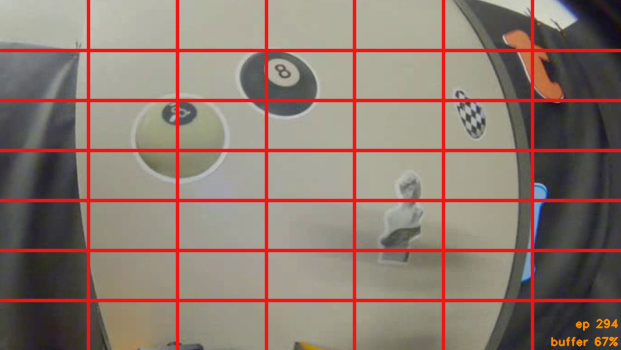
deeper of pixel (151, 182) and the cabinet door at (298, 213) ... cabinet door at (298, 213)
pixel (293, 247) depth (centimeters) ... 13
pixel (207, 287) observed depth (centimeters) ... 11
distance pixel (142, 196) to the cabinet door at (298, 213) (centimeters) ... 7
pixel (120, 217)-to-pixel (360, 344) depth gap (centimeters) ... 3
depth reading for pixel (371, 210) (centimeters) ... 14
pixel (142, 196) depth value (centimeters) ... 10
